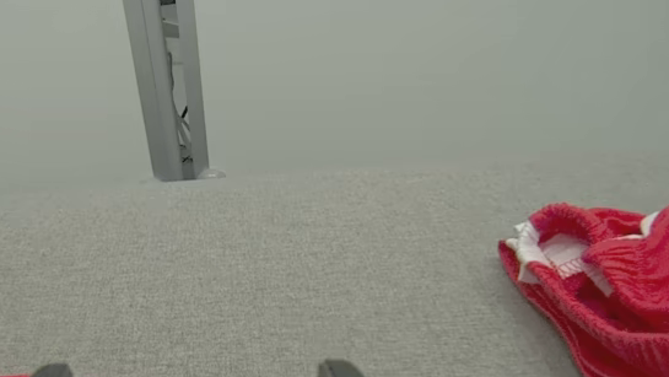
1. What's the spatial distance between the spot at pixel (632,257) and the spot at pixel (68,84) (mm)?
573 millimetres
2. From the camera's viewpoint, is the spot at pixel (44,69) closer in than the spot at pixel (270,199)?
No
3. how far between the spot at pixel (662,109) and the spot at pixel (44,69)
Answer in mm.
653 millimetres
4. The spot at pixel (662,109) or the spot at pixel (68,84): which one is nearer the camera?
The spot at pixel (68,84)
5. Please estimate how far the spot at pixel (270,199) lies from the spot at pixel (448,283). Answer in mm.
128 millimetres
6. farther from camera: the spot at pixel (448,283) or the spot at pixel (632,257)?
The spot at pixel (448,283)
